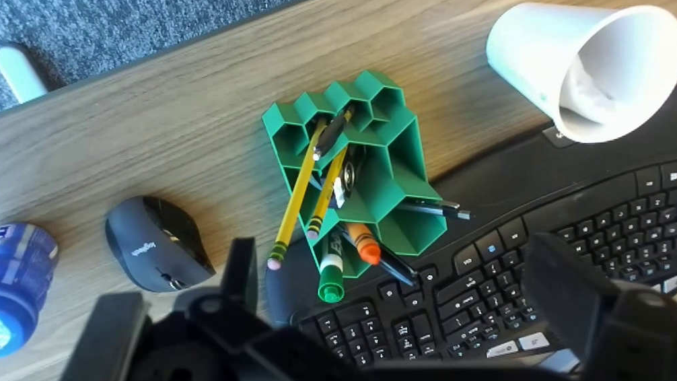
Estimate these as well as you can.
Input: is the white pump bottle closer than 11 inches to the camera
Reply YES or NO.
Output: not visible
Input: Locate the green-capped marker with one point.
Output: column 332, row 276
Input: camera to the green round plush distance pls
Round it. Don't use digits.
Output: not visible
Input: Can you see the blue gum tub? Reply YES or NO.
Output: YES
